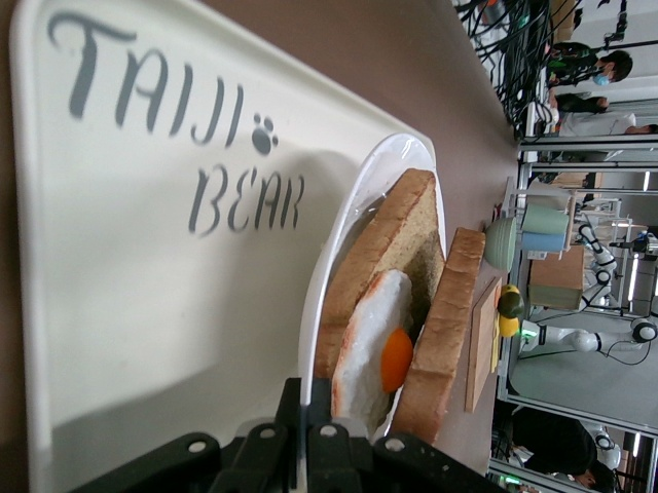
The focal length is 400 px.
Taking the fried egg seen at (396, 359) as the closer one, how much farther is the point at (318, 22)?
Answer: About 41 mm.
Please determine whether the point at (301, 74) is closer to the camera than the point at (118, 48). Reply YES or NO.
Answer: NO.
is the point at (163, 260) behind the point at (500, 148) depth-wise
Reply YES or NO.
Answer: NO.
Find the distance between the point at (126, 409) and the camera.
Answer: About 146 mm.
What is the distance between the point at (349, 473) and the fried egg seen at (396, 359), measured point to point?
Answer: About 104 mm.
What's the camera depth reading for the point at (349, 473)?
Answer: About 92 mm.
I'm wondering how far the point at (126, 409) is from the point at (318, 22).
Answer: About 223 mm.
What distance separates the point at (118, 48) from the point at (500, 148)?
Answer: About 943 mm.
